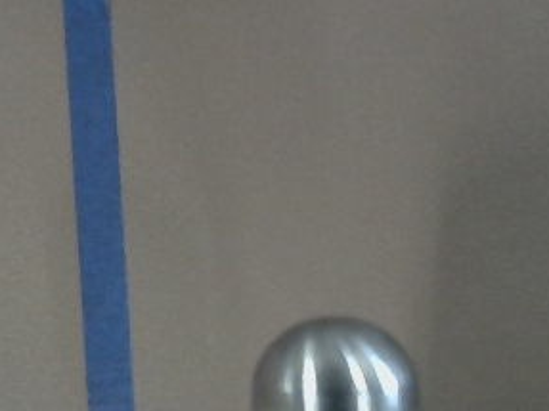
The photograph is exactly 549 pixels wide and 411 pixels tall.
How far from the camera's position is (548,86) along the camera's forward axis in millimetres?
182

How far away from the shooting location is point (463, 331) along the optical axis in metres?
0.181

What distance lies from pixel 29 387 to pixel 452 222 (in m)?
0.096

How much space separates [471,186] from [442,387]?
0.136 ft

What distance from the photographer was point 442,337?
181 mm

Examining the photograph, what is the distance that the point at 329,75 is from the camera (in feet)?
0.610

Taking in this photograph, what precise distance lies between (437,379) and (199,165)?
2.60 inches

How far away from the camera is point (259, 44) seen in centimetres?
18.7

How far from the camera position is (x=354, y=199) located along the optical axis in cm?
18.4

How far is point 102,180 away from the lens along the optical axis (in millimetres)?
188

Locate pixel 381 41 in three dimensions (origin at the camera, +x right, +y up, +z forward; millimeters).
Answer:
(22, 33, 185)

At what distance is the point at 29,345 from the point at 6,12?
0.070 metres

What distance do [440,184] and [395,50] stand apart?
2.9cm

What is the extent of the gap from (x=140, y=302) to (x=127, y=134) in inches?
1.39

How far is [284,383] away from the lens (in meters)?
0.142

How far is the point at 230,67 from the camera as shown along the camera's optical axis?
0.188 metres

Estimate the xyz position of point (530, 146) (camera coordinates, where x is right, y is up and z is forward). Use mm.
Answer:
(52, 12, 182)

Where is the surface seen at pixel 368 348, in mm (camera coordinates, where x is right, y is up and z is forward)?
(15, -23, 143)
